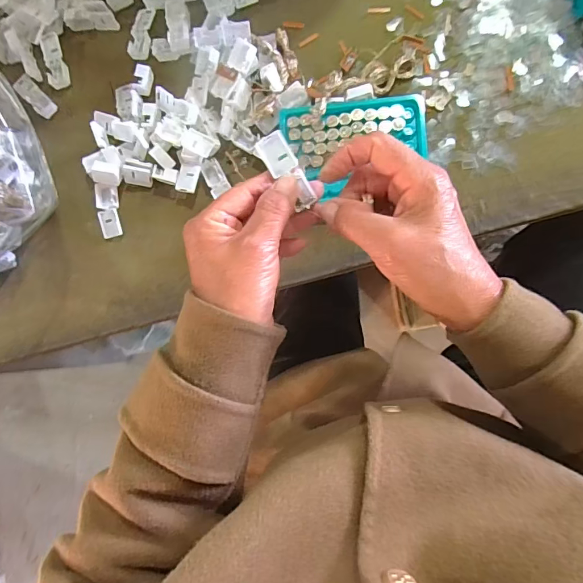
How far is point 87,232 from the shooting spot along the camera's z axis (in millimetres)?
415

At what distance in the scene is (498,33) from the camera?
38.5 cm

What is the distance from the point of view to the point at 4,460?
115.3 cm

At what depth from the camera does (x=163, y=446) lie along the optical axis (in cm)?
25.6

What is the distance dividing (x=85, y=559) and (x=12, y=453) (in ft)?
3.768

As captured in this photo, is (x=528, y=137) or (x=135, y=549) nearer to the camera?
(x=135, y=549)

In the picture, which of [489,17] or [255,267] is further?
[489,17]

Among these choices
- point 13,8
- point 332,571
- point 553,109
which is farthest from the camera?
point 13,8

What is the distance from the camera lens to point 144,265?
0.413 metres

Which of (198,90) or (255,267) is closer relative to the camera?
(255,267)

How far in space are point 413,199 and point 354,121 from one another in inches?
6.51

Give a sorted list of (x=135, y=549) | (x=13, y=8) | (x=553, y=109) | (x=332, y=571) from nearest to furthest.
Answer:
(x=332, y=571), (x=135, y=549), (x=553, y=109), (x=13, y=8)

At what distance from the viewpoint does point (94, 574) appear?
251 millimetres

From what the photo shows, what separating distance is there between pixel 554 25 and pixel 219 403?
43.0 cm

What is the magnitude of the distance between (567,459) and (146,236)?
1.262 ft

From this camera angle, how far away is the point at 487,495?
0.230 metres

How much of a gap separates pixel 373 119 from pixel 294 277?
0.158m

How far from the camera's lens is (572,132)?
0.375 metres

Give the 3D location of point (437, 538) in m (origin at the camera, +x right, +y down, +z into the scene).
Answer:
(0.072, 0.122, 0.208)

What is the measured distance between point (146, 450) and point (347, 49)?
389 millimetres

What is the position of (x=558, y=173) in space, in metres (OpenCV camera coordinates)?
(0.234, -0.104, 0.372)

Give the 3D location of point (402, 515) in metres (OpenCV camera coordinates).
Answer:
(0.058, 0.117, 0.222)

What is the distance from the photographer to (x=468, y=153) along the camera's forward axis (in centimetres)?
38.4
